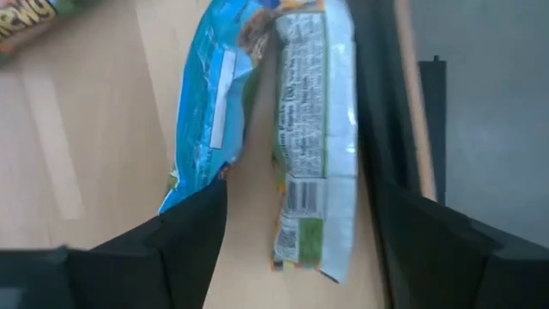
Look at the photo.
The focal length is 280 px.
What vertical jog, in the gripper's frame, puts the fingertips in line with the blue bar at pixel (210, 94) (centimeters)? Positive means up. 3.9
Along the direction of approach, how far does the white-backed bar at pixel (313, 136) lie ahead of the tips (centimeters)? 2.0
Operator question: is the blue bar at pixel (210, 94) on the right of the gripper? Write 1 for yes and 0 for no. 0
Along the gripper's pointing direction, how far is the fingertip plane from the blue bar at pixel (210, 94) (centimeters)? 2.1
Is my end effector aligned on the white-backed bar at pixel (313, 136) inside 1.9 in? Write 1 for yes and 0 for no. 1
